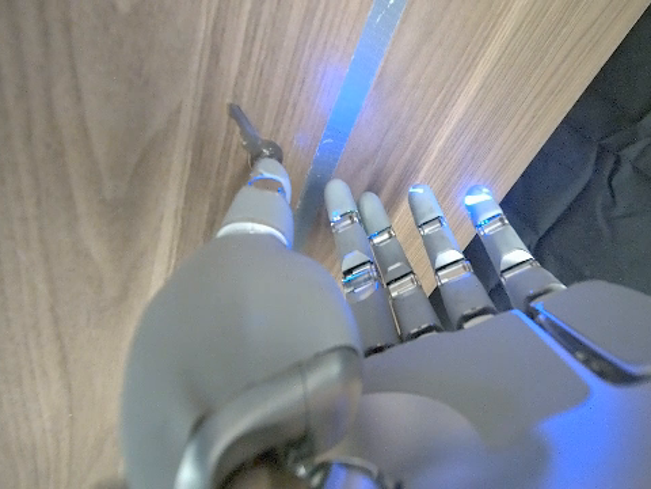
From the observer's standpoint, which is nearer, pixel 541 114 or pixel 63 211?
pixel 63 211

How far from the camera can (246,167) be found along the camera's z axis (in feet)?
0.565

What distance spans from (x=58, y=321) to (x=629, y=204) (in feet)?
1.562

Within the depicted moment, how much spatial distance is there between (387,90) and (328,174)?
0.058 m

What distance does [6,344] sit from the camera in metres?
0.172

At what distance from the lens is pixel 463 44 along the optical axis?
18.4 centimetres

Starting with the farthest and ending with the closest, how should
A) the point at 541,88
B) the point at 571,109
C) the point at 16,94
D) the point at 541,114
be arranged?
1. the point at 571,109
2. the point at 541,114
3. the point at 541,88
4. the point at 16,94

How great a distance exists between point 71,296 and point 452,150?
266mm

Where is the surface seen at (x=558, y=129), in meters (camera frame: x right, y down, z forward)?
(0.276, -0.125, 0.329)

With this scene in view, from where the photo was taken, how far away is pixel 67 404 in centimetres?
21.9

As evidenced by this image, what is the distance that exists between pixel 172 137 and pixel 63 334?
0.124 m

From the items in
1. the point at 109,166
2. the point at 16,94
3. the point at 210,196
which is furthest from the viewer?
the point at 210,196

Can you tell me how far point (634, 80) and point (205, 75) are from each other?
409 mm

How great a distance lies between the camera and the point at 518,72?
0.733 feet

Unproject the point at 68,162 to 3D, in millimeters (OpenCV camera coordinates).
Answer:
(-101, -30, 137)

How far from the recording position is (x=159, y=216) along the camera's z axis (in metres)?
0.168

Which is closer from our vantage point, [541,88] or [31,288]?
[31,288]

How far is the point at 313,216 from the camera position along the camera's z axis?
0.718 feet

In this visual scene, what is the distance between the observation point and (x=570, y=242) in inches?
12.42

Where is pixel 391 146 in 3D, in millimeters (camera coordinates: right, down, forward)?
(47, -63, 210)

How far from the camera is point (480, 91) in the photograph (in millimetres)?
217

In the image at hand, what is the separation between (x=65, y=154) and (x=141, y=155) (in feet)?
0.080
